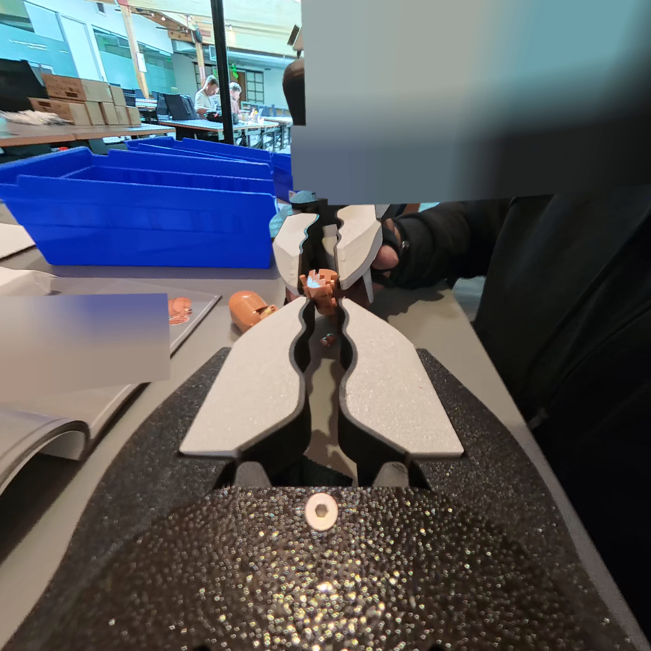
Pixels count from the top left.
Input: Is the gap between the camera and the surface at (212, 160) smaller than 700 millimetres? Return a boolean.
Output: true
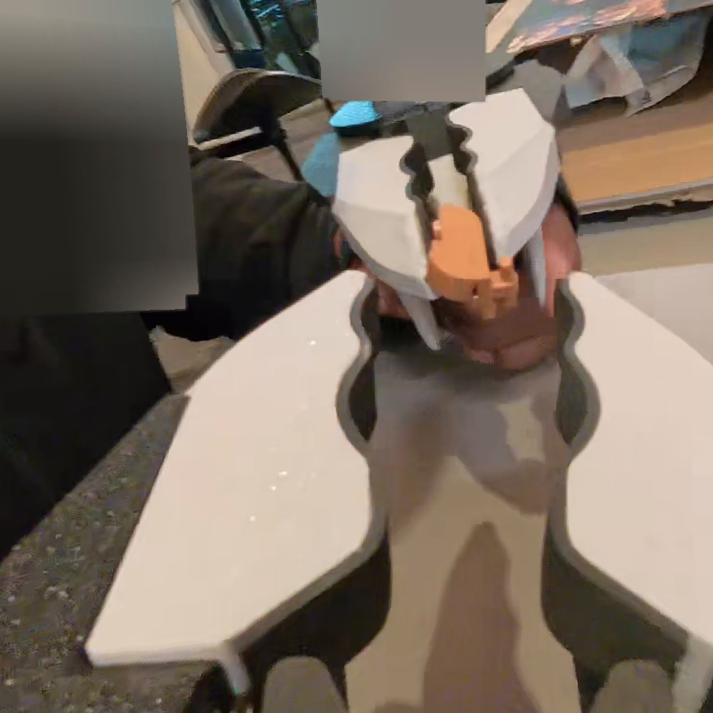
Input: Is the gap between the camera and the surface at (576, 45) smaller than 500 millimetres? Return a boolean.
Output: true
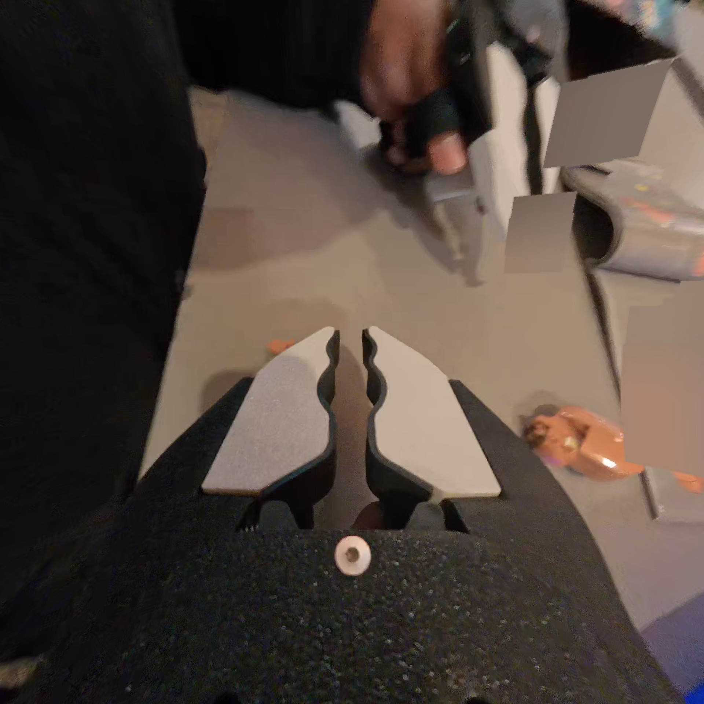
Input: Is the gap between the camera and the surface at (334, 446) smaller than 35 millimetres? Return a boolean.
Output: false
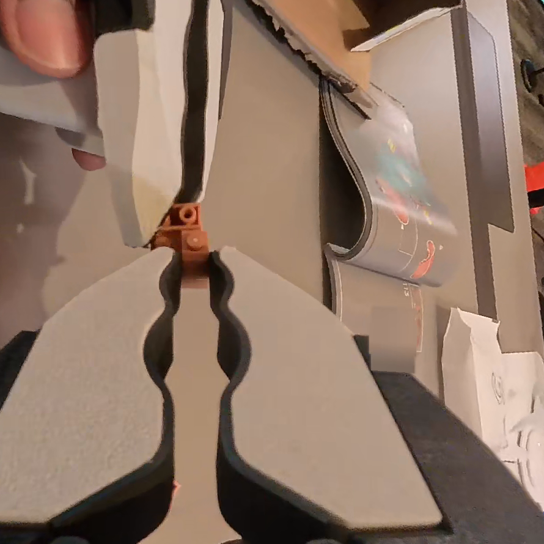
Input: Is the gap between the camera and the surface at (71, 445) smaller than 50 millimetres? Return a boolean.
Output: false
